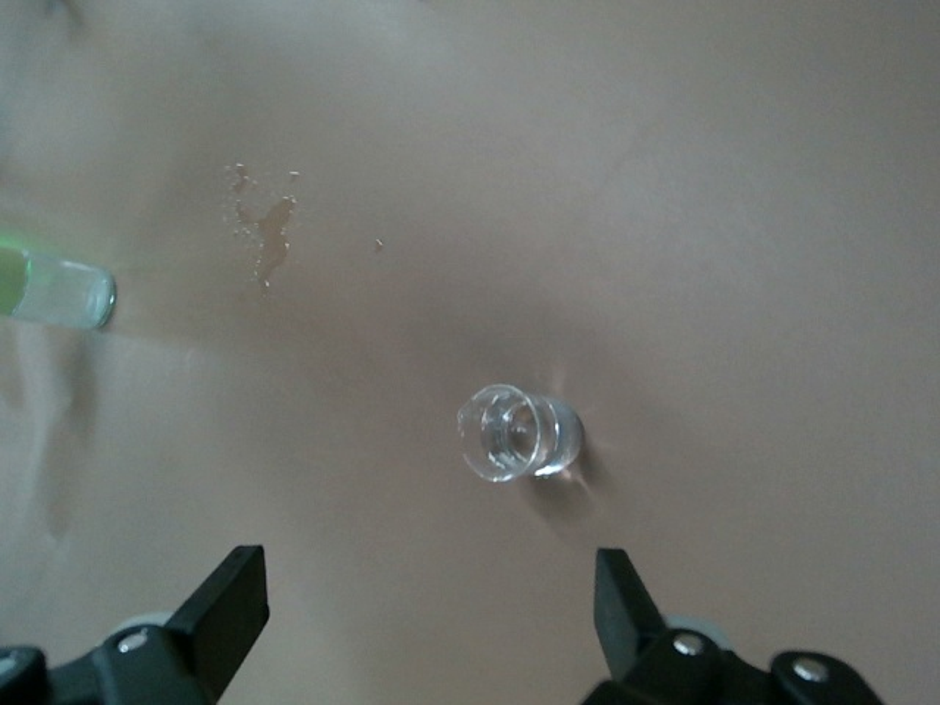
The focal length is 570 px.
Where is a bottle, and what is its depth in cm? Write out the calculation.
Position in the image: (44, 290)
Endpoints: (45, 322), (61, 259)
Size in the image = √((61 - 45)² + (322 - 259)²) = 65 px
Physical size ≈ 6.9 cm
Depth = focal length · physical size / size in the image = 570 · 6.9 / 65 = 60.5 cm
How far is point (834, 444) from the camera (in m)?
0.255
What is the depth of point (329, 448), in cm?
42.2
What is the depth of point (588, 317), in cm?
32.7
